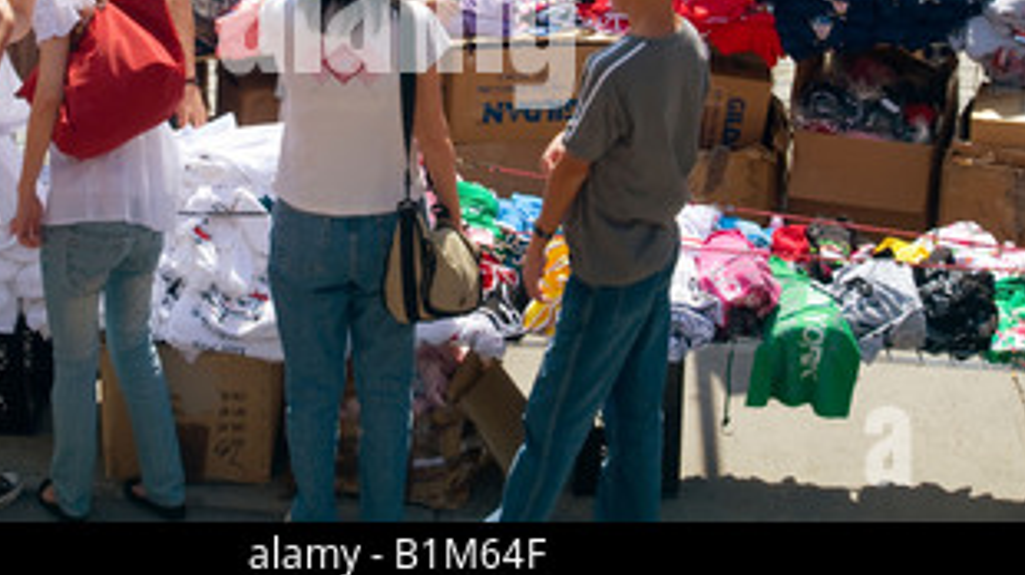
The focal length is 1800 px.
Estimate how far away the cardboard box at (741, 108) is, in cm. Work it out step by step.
Edge pixels: (736, 56), (736, 149)
True size ≈ 35.6 cm
Size in pixels = 149 - 56 = 93 px
Distance from the camera = focal length * true size / size in pixels = 1800 * 35.6 / 93 = 689.0 cm
